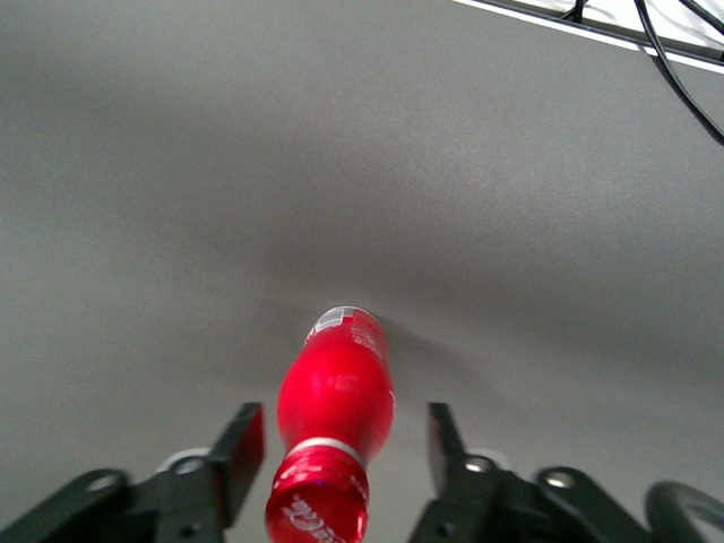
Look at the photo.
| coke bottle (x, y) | (337,396) |
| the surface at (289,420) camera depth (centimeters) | 15 |
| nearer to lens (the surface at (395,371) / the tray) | Not in the image. |
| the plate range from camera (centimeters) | Plate not found. |
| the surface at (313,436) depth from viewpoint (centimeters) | 13 |
